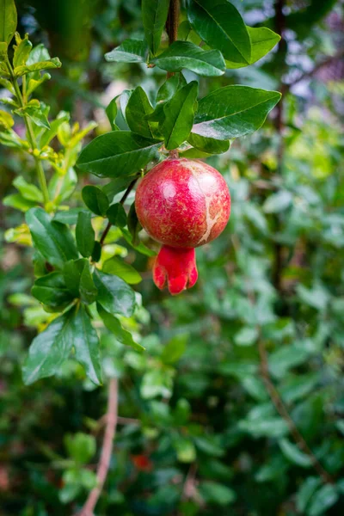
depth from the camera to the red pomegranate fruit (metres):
0.43
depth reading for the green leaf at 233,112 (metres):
0.43
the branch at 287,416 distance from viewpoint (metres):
0.89
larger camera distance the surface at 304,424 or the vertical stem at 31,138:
surface at 304,424
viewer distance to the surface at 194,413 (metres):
1.13
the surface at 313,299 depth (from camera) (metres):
0.99
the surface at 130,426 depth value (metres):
1.07
